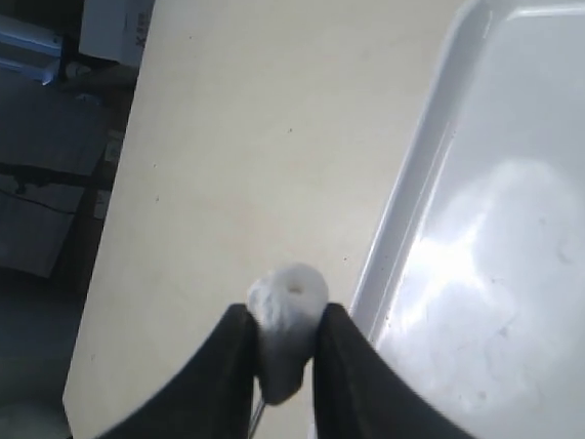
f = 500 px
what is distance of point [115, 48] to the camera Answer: ~52.0 inches
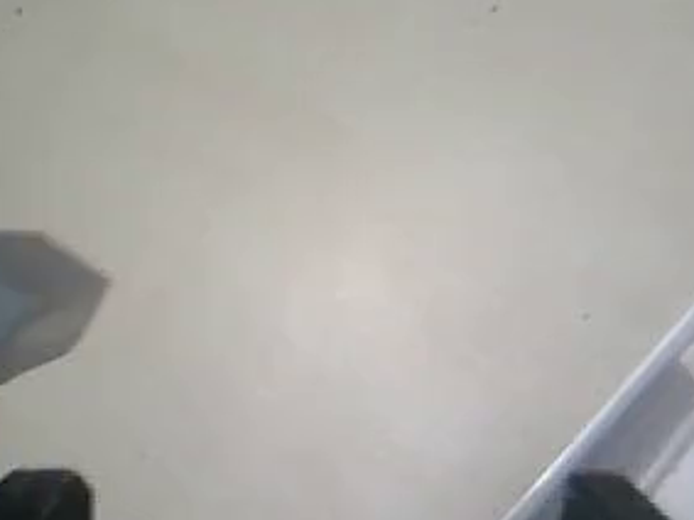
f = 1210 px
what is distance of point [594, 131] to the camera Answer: ~14.0 inches
